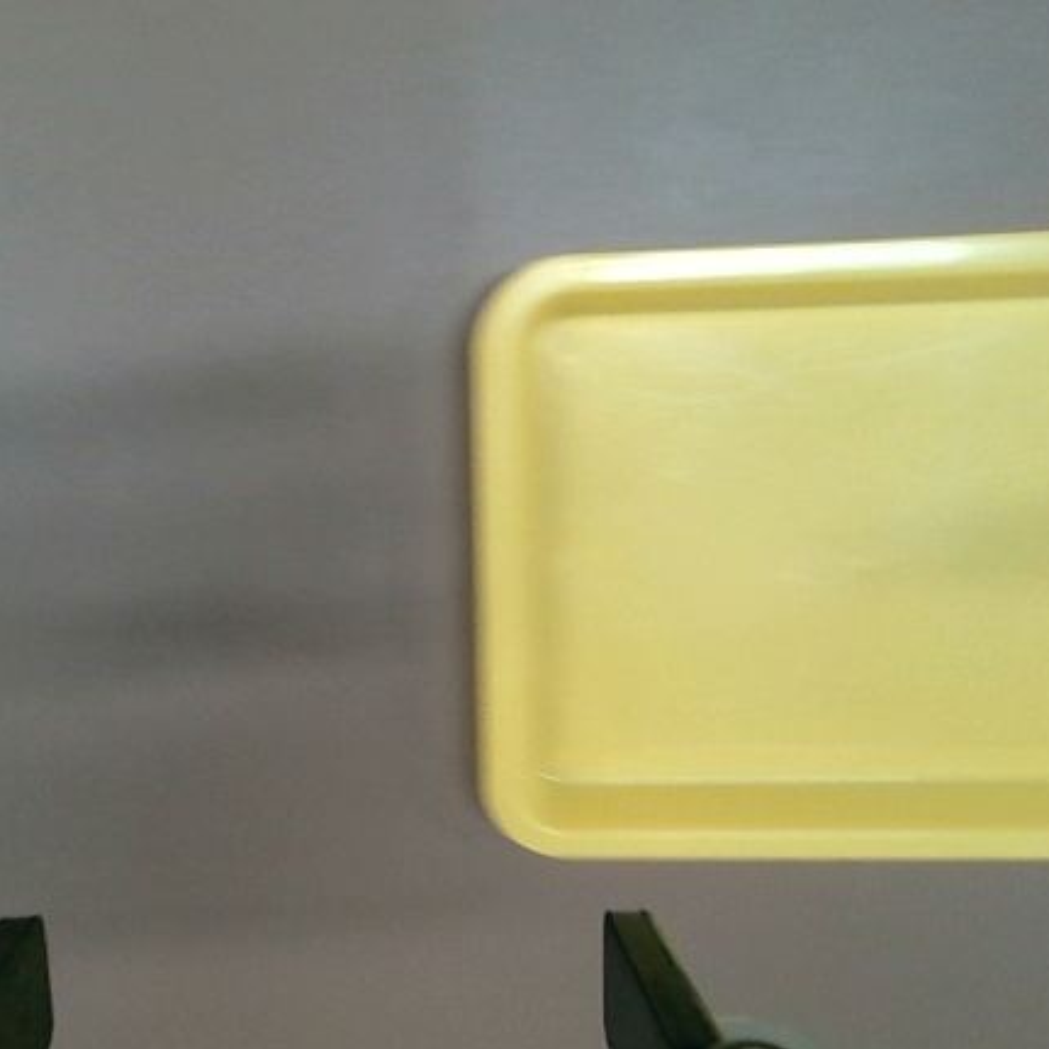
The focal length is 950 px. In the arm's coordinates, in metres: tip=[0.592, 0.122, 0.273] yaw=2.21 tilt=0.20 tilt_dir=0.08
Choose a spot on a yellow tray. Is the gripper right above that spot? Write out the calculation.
Yellow tray: pixel (818, 505)
Going straight down, the gripper lands at: (425, 549)
Offset right in the picture ≈ 0.169 m
Offset up in the picture ≈ 0.021 m
Picture right, in the arm's axes = (cos(yaw), sin(yaw)) = (cos(2.21), sin(2.21)) = (-0.597, 0.803)
Picture up, in the arm's axes = (-sin(yaw), cos(yaw)) = (-0.803, -0.597)
Move = offset right × picture right + offset up × picture up = 0.169 × (-0.597, 0.803) + 0.021 × (-0.803, -0.597) = (-0.118, 0.123) m
Target = tip + move = (0.592, 0.122) + (-0.118, 0.123) = (0.474, 0.245) m
Length of the move = √((-0.118)² + 0.123²) = 0.170 m
Lined up (within 0.02 m)? 0.170 ≥ 0.02, so no
